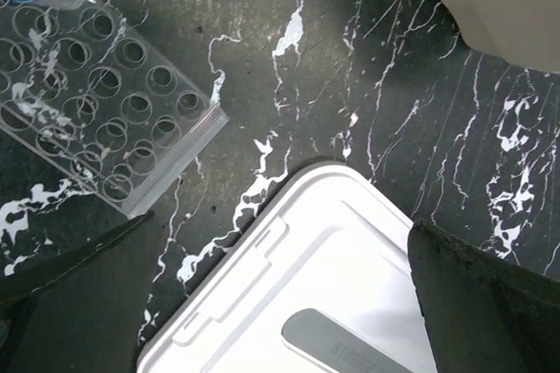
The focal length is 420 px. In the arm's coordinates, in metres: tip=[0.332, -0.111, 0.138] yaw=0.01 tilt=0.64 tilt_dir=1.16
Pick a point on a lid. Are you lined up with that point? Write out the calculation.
Lid: pixel (296, 329)
Spot straight below the gripper: (227, 146)
Offset right in the picture ≈ 0.043 m
Offset up in the picture ≈ -0.136 m
Picture right, in the arm's axes = (cos(yaw), sin(yaw)) = (cos(0.01), sin(0.01)) = (1.000, 0.010)
Picture up, in the arm's axes = (-sin(yaw), cos(yaw)) = (-0.010, 1.000)
Move = offset right × picture right + offset up × picture up = 0.043 × (1.000, 0.010) + (-0.136) × (-0.010, 1.000) = (0.044, -0.136) m
Target = tip + move = (0.332, -0.111) + (0.044, -0.136) = (0.376, -0.247) m
Length of the move = √(0.044² + (-0.136)²) = 0.143 m
Lined up (within 0.02 m)? 0.143 ≥ 0.02, so no
